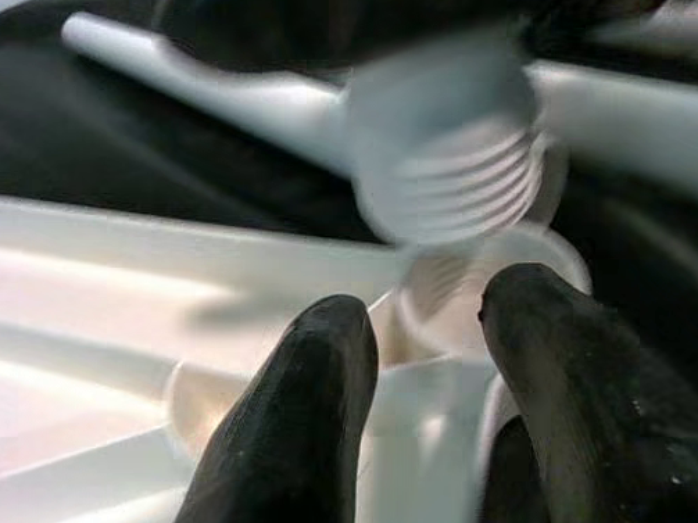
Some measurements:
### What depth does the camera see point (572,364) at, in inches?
Somewhere near 2.7 inches.

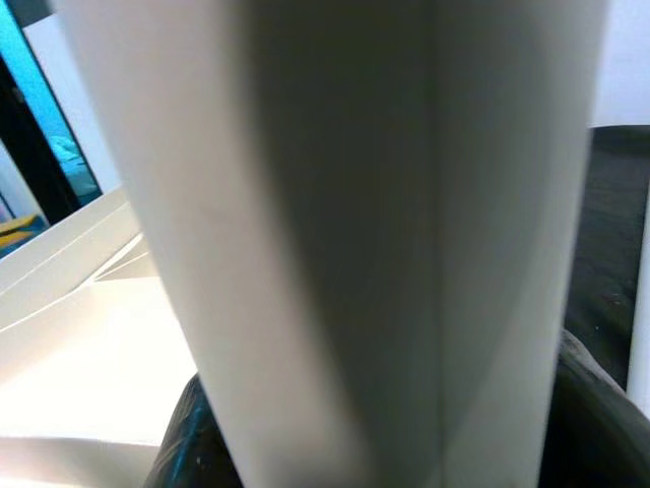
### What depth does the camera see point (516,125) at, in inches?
Somewhere near 2.3 inches.

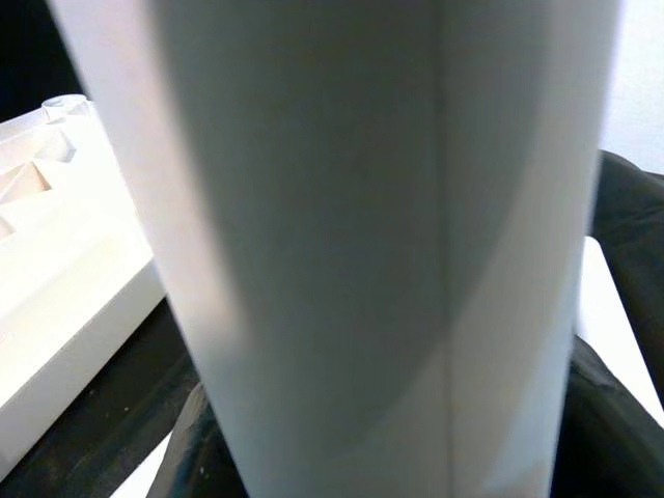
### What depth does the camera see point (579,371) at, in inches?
Somewhere near 2.6 inches.

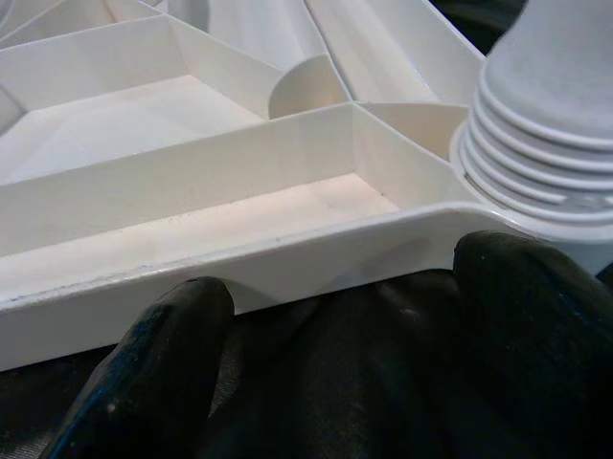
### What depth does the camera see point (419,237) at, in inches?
Somewhere near 4.1 inches.

